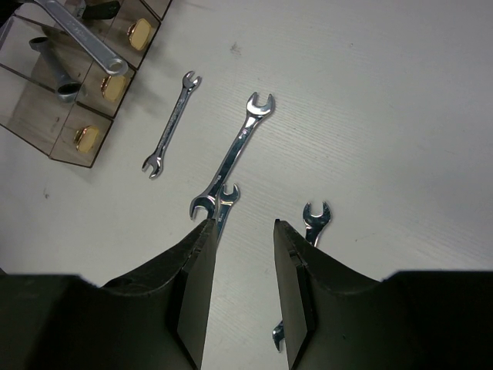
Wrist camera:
- Would light from a torch held at the open-end wrench located at (316,223) have to travel left or right across the picture to reach the small wrench located at (226,200)?
- left
- From the camera's view, to catch the long wrench located at (113,65) before it topples sideways into the open-end wrench located at (316,223), put the support on its right or left side?
- right
- After swapping the positions of the long wrench located at (113,65) and the small wrench located at (226,200) in an editor, which side of the long wrench located at (113,65) is the small wrench located at (226,200) on, right or left?
- left
- Treated as a south-up map, would the small wrench located at (226,200) lie to the north of the long wrench located at (113,65)?
- yes
